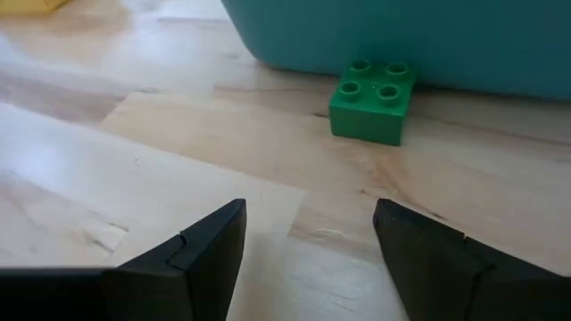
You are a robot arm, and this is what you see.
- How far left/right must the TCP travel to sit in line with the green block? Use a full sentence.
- Measured sideways from the fingers, the position of the green block is 0.026 m to the right.
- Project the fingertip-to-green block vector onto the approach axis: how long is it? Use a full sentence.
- In the pointing direction, the distance still to close between the jaws and the green block is 0.031 m.
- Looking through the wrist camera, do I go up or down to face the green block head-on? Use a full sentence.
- In the camera picture, the vertical way to aim at the green block is up.
